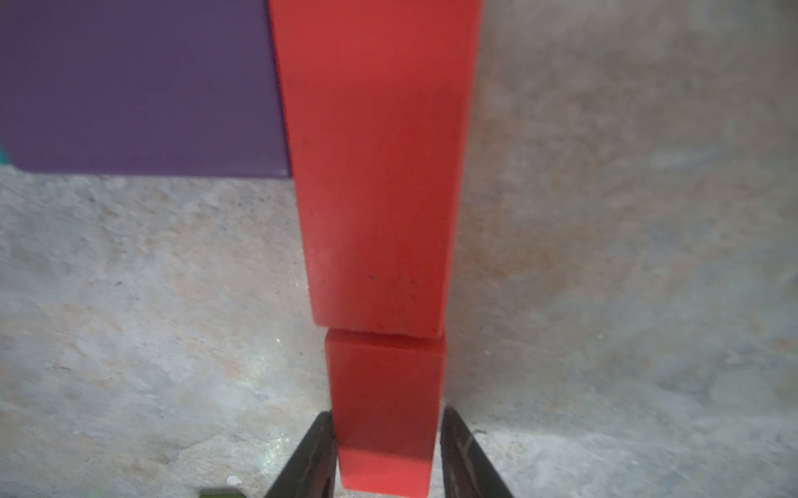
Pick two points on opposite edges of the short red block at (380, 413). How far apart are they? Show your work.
Physical size ≈ 2.9 cm
Edge pixels: (332, 410), (438, 418)
Size in the image = √((438 − 332)² + (418 − 410)²) = 106 px
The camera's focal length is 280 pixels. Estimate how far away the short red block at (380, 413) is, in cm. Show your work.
Distance from the camera = focal length × physical size / size in the image = 280 × 2.9 / 106 = 7.7 cm
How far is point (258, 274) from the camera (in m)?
0.080
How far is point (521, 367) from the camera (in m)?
0.083
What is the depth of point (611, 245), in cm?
6.5
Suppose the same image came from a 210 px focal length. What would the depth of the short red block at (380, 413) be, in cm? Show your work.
Distance from the camera = focal length × physical size / size in the image = 210 × 2.9 / 106 = 5.7 cm
